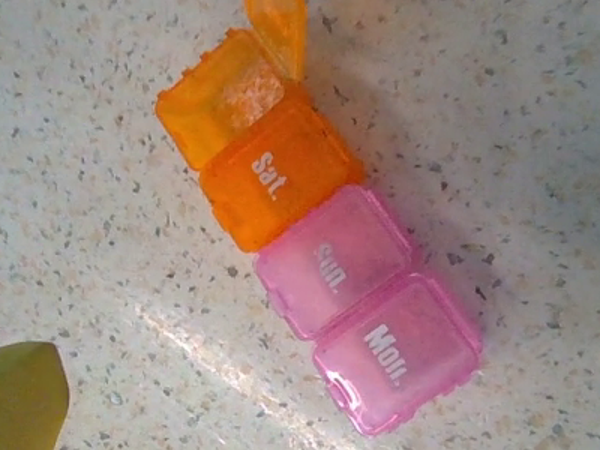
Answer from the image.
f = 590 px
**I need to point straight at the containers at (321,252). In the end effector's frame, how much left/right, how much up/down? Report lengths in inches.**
left 0.3 inches / down 0.8 inches

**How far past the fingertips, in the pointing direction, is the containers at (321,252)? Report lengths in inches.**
about 2.4 inches

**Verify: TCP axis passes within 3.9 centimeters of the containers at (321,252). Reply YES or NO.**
YES

